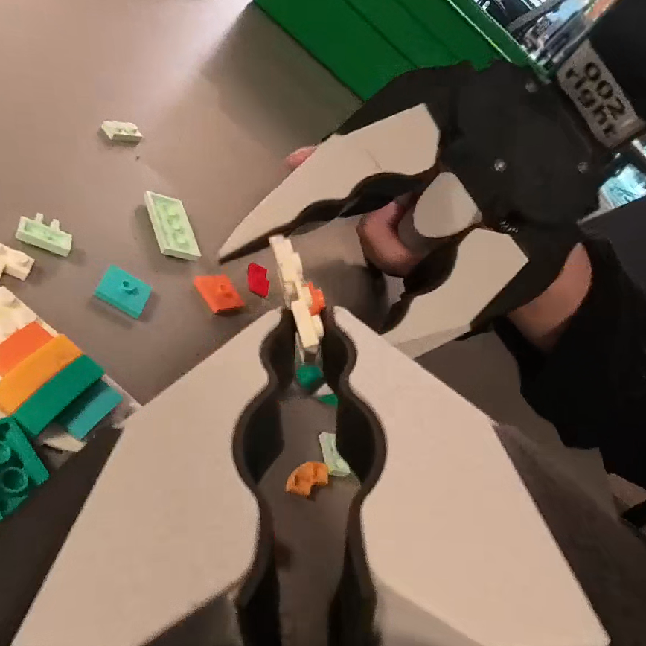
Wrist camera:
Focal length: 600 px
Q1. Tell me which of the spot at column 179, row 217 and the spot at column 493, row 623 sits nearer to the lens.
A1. The spot at column 493, row 623

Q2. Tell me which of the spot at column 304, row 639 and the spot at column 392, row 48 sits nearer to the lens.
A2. The spot at column 304, row 639

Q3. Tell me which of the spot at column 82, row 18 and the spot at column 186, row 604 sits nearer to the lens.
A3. The spot at column 186, row 604

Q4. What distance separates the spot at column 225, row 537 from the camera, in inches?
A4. Around 2.9 inches

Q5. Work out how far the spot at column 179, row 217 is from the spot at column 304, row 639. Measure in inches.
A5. Around 6.6 inches

